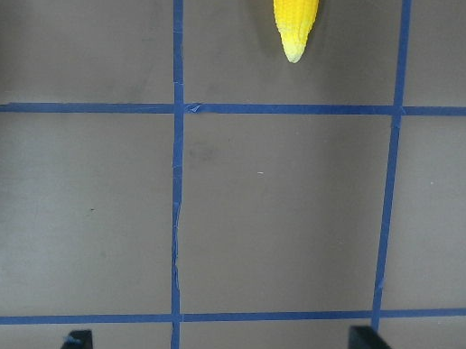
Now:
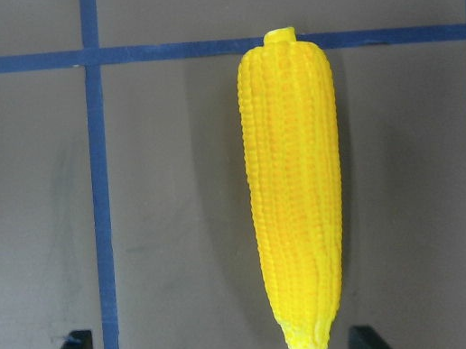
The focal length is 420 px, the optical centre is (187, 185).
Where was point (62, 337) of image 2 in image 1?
[149, 40]
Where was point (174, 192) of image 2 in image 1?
out of view
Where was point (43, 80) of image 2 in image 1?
out of view
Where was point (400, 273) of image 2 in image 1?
[352, 17]
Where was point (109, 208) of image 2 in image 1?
out of view
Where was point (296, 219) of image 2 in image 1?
out of view
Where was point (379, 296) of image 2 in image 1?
[338, 30]
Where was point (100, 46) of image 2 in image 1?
out of view
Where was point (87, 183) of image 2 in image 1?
out of view
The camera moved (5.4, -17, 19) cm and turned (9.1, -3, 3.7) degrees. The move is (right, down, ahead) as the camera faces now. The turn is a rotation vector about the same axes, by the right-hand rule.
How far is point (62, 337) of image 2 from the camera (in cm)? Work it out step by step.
In image 1: (149, 40)
Lens distortion: small
With the camera's turn undone = (149, 40) rotated by (-9.1, 3, -3.7) degrees = (165, 114)
Shift in y = 114 - 337 = -223 px
Pixels from centre = 114 - 185 = -71 px
Depth = (focal length * move down - pixels from centre * move ahead) / shift = (420 * (-17) - (-71) * 19) / (-223) = (-7140 - (-1349)) / (-223) = -5791 / (-223) = 26.0 cm
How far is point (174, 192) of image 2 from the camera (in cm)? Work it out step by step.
In image 1: out of view, so can't triangulate
Depth: about 25.6 cm
